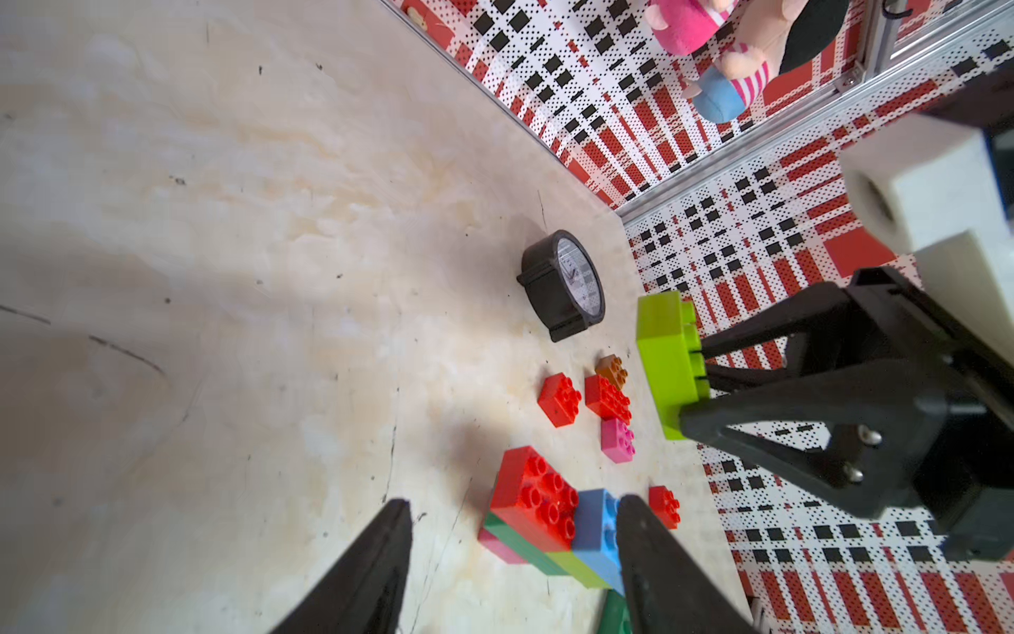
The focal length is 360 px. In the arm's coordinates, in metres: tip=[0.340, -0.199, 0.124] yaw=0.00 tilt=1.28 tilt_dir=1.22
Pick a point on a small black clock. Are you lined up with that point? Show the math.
Small black clock: at (557, 278)
Where the gripper would land if it went straight down: (317, 549)
Offset right in the image ≈ 0.141 m
Offset up in the image ≈ 0.217 m
Image right, in the arm's axes = (cos(yaw), sin(yaw)) = (cos(0.00), sin(0.00)) = (1.000, 0.000)
Image up, in the arm's axes = (-sin(yaw), cos(yaw)) = (0.000, 1.000)
Move = offset right · image right + offset up · image up = 0.141 · (1.000, 0.000) + 0.217 · (0.000, 1.000) = (0.141, 0.217) m
New position = tip + move = (0.340, -0.199) + (0.141, 0.217) = (0.481, 0.018) m
Length of the move = √(0.141² + 0.217²) = 0.259 m
Lined up (within 0.02 m)? 0.259 ≥ 0.02, so no
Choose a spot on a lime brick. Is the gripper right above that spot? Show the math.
Lime brick: at (667, 315)
Where the gripper would land if it went straight down: (317, 549)
Offset right in the image ≈ 0.061 m
Offset up in the image ≈ 0.078 m
Image right, in the arm's axes = (cos(yaw), sin(yaw)) = (cos(0.00), sin(0.00)) = (1.000, 0.000)
Image up, in the arm's axes = (-sin(yaw), cos(yaw)) = (0.000, 1.000)
Move = offset right · image right + offset up · image up = 0.061 · (1.000, 0.000) + 0.078 · (0.000, 1.000) = (0.061, 0.078) m
New position = tip + move = (0.340, -0.199) + (0.061, 0.078) = (0.401, -0.121) m
Length of the move = √(0.061² + 0.078²) = 0.099 m
Lined up (within 0.02 m)? 0.099 ≥ 0.02, so no
